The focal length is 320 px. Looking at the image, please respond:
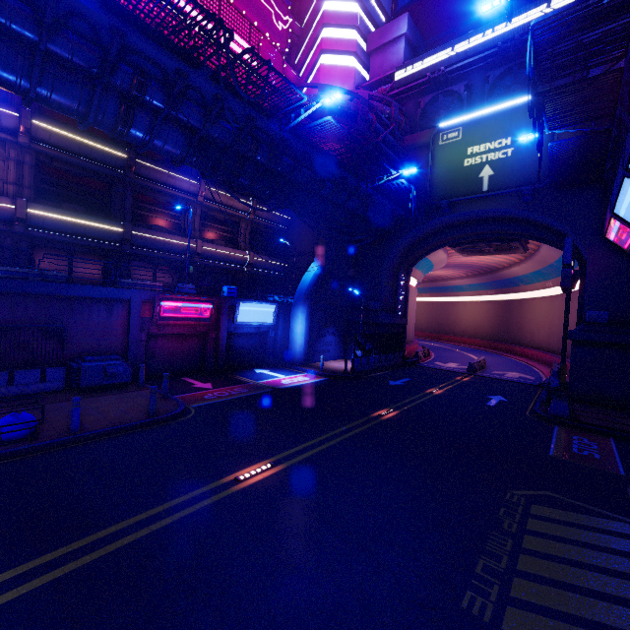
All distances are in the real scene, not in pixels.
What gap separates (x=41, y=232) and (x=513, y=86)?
106 ft

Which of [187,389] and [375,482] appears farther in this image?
[187,389]

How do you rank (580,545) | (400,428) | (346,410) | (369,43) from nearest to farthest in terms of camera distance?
1. (580,545)
2. (400,428)
3. (346,410)
4. (369,43)

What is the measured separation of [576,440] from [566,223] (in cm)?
1343

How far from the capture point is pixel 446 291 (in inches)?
2347

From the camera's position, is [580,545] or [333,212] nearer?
[580,545]

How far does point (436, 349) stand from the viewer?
43.5 metres

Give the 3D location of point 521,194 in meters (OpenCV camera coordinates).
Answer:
(13.48, -7.88, 20.59)

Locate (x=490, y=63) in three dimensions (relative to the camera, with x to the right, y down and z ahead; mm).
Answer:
(13326, -19075, 23891)

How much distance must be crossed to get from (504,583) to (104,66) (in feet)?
52.2

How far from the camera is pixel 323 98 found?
12.7 meters

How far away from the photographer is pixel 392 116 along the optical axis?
24953 millimetres

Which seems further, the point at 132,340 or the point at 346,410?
the point at 132,340

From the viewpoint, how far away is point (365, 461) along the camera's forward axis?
9.39 m

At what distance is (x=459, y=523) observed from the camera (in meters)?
6.81

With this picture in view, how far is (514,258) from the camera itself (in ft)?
119

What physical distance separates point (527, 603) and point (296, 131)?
54.9 ft

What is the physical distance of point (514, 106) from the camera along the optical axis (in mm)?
20406

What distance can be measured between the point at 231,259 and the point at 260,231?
5.28 metres

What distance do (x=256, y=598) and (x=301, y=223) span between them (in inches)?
1144

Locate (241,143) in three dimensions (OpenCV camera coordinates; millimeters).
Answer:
(-3265, -7647, 14023)

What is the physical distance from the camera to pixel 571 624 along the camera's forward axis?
4.66m

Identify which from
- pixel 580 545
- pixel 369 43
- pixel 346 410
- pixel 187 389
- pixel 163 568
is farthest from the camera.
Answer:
pixel 369 43
